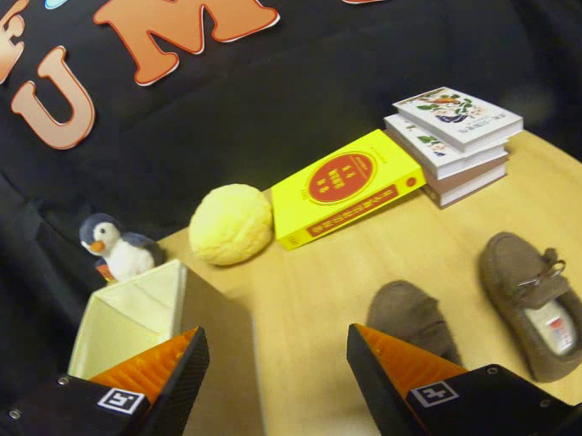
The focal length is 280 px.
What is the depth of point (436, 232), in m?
0.37
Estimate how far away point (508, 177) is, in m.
0.37
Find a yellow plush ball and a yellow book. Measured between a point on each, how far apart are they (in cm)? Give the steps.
Yellow plush ball: pixel (232, 216), depth: about 45.2 cm
Yellow book: pixel (367, 174), depth: about 44.5 cm
Gap in the image plane: about 24.0 cm
Depth gap = 45.2 - 44.5 = 0.7 cm
Total distance = sqrt(gap in the image plane^2 + depth gap^2) = sqrt(24.0^2 + 0.7^2) = 24.0 cm
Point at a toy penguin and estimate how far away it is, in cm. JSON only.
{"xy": [130, 254], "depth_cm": 54.7}
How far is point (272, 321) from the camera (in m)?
0.38
